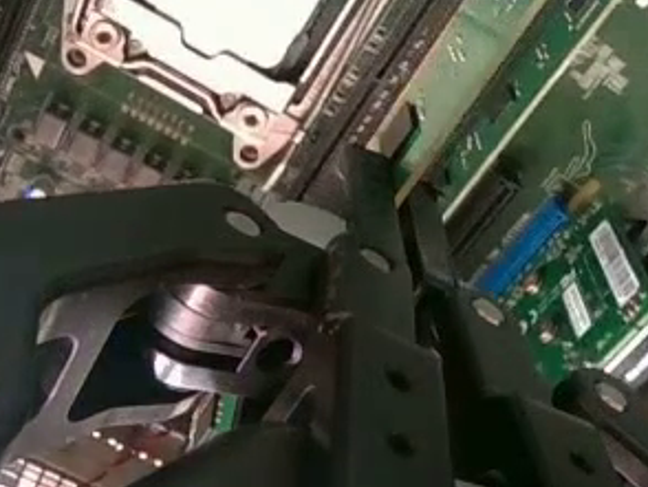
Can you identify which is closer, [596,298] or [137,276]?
[137,276]

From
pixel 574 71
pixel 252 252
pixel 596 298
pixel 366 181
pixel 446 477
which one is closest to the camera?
pixel 446 477

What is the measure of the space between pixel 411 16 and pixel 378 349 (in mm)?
152

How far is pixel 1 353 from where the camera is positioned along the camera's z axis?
78 millimetres

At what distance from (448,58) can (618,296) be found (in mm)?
80

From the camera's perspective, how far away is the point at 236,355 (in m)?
0.116

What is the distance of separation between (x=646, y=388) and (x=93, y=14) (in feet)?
0.676

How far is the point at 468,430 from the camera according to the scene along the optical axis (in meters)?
0.110

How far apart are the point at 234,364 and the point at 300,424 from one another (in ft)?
0.074

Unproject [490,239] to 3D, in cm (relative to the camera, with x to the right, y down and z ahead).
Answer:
(5.1, -0.1, 27.0)

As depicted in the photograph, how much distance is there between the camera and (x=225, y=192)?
0.123 meters

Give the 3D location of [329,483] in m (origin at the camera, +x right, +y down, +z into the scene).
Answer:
(0.000, 0.021, 0.078)

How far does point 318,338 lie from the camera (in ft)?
0.358

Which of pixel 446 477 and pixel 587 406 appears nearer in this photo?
pixel 446 477

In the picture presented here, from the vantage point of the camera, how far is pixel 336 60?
0.795 feet

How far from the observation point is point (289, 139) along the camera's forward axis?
0.836ft

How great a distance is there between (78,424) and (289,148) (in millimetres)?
164

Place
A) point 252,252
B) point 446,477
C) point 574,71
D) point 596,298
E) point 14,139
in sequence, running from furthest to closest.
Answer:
point 14,139 → point 574,71 → point 596,298 → point 252,252 → point 446,477

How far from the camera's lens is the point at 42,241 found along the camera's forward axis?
9.5 cm

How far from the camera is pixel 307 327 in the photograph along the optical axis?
4.61 inches

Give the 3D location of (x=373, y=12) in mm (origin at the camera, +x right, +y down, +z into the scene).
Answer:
(13, -62, 233)

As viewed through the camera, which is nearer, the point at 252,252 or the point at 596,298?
the point at 252,252

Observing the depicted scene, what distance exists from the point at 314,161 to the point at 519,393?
0.500ft
